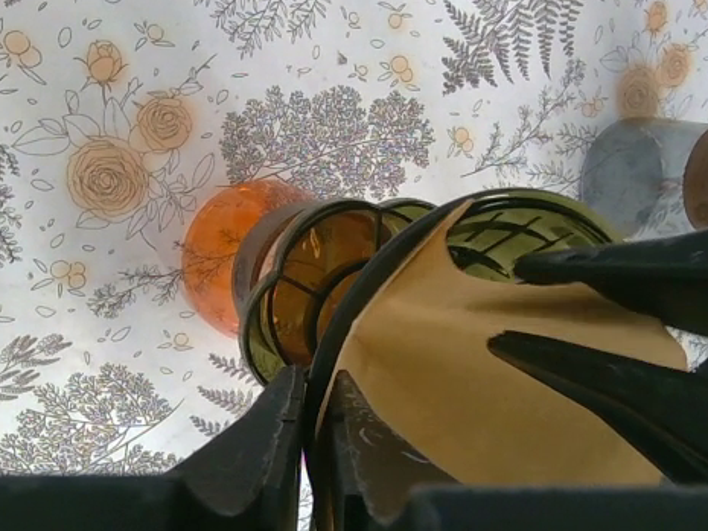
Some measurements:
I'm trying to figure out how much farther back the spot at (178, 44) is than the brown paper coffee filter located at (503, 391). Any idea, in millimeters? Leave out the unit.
154
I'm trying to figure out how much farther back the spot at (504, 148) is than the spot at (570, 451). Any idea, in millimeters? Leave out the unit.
247
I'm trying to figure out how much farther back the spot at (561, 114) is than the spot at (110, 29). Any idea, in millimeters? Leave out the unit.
126
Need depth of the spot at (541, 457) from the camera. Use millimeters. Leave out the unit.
151
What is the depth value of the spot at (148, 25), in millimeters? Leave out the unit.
297
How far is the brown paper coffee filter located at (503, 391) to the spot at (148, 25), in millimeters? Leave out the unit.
254
